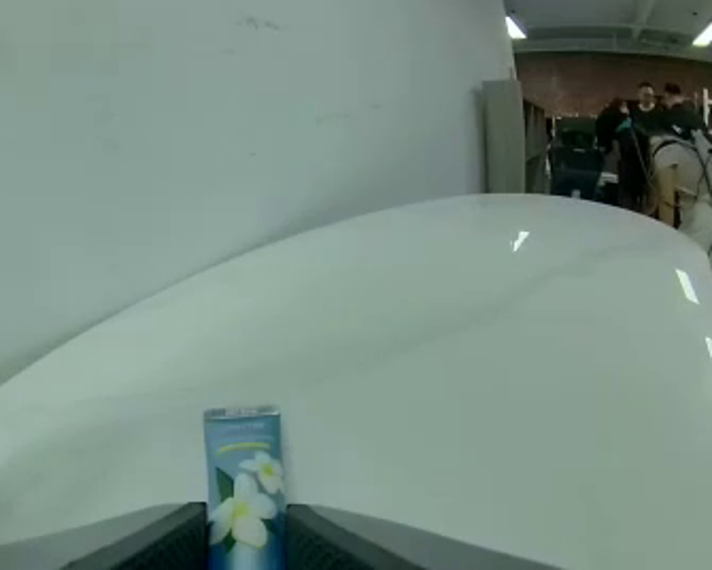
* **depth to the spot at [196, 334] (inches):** 9.3
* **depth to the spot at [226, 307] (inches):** 11.0
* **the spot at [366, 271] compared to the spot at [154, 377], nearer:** spot at [154, 377]
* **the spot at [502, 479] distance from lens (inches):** 4.7
